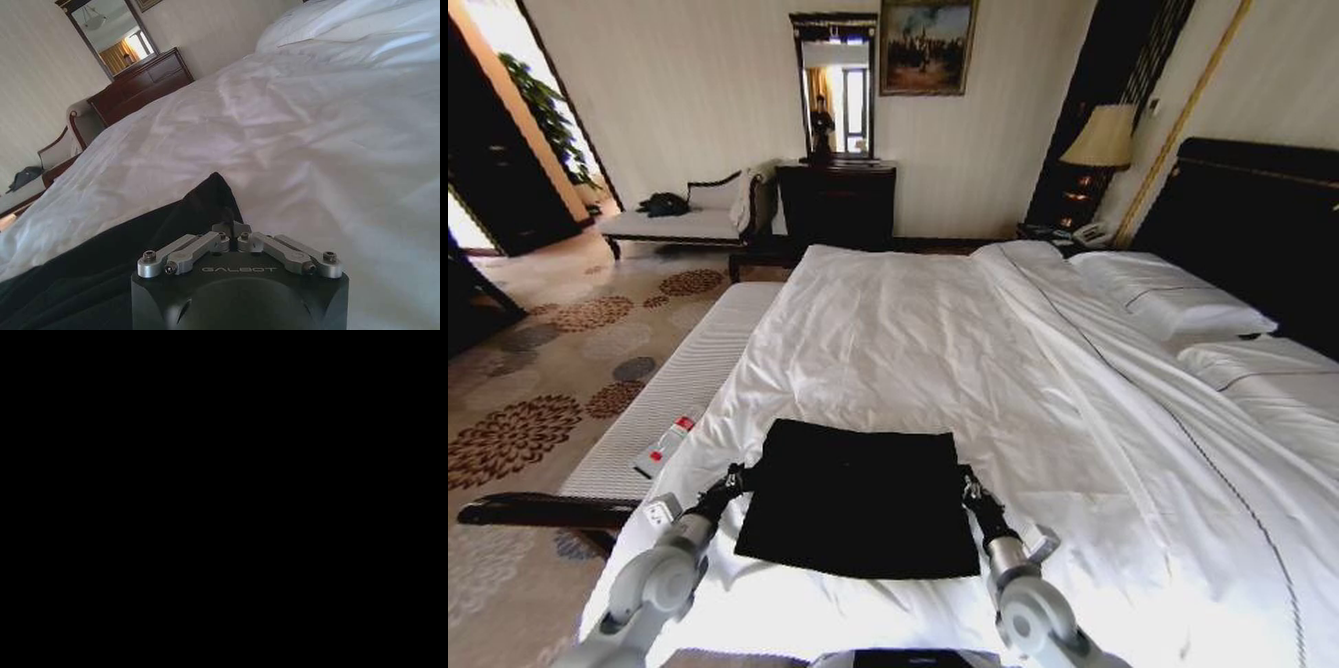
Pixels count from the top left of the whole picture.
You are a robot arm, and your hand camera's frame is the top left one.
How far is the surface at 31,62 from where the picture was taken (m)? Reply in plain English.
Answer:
The estimated depth of the surface at 31,62 from the camera is 3.201 metres.
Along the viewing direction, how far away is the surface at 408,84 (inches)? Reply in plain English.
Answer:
The surface at 408,84 appears at a camera distance of 13.6 inches.
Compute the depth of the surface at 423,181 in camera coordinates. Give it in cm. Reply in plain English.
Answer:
The estimated depth of the surface at 423,181 from the camera is 21.0 centimetres.
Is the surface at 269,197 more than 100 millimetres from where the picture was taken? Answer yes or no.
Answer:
Yes
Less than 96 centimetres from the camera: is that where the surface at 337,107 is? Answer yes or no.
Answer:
Yes
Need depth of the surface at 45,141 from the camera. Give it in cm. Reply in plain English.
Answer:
The estimated depth of the surface at 45,141 from the camera is 357.2 centimetres.
